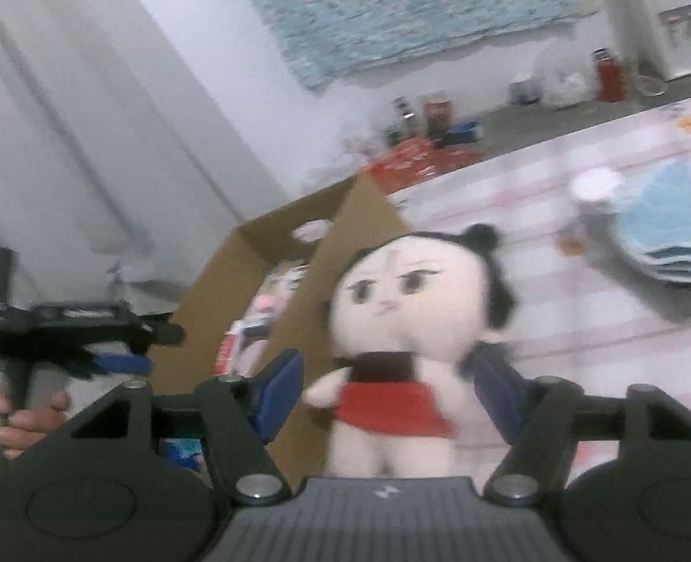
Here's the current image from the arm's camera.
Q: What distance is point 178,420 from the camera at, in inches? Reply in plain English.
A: The distance between the lens and point 178,420 is 3.4 in.
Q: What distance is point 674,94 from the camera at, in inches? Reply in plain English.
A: The distance between the lens and point 674,94 is 41.7 in.
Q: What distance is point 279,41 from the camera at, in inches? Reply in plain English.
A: The distance between the lens and point 279,41 is 68.8 in.
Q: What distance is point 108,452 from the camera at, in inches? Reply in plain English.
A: The distance between the lens and point 108,452 is 2.4 in.
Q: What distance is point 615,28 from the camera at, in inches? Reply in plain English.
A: The distance between the lens and point 615,28 is 49.0 in.
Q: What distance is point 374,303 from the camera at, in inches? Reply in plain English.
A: The distance between the lens and point 374,303 is 13.6 in.
